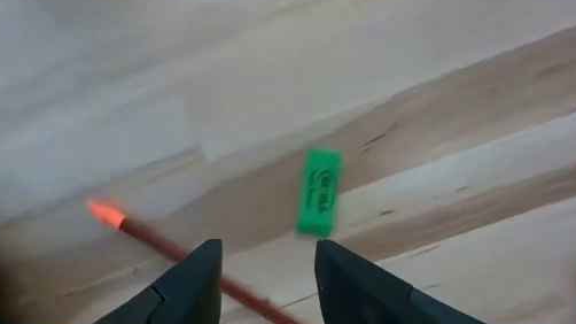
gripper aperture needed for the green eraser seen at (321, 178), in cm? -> 1.9
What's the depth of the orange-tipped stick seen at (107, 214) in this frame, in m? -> 0.220
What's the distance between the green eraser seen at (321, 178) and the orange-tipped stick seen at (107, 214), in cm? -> 12.7
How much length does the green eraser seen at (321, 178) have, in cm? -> 4.8
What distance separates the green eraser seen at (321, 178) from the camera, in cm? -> 20.9
